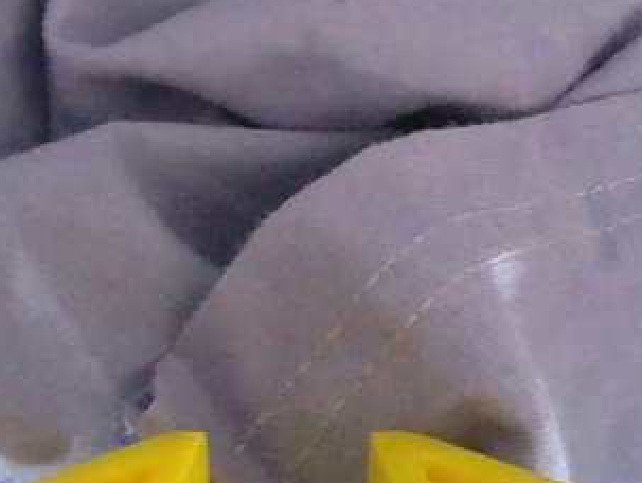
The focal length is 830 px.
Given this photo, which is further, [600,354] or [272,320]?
[600,354]

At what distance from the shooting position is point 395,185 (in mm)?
100

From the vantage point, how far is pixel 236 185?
0.380 ft

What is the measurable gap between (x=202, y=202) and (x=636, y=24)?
80 millimetres

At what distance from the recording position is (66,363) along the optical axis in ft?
0.31

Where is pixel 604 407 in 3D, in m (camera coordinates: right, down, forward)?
(0.038, 0.022, 0.116)

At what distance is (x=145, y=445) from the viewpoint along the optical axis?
0.09m

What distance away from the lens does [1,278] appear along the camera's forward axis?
8.9 cm

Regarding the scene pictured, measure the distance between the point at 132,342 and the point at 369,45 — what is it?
0.177 feet

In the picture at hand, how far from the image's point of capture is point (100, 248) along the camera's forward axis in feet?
0.32

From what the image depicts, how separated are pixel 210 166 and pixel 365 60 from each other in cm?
2.8

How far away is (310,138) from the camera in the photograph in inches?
4.79

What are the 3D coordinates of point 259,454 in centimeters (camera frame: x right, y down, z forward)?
(-0.7, 2.3, 9.3)

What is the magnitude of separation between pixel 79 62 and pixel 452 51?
0.179 feet

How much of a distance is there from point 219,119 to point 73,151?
1.03 inches

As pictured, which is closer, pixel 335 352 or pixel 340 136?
pixel 335 352

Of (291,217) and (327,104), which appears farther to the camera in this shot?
(327,104)

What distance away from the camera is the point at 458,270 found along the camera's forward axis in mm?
97

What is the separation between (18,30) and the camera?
0.360ft

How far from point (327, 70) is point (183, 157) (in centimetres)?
2.5

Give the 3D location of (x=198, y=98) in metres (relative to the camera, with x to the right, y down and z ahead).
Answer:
(-0.017, -0.020, 0.116)
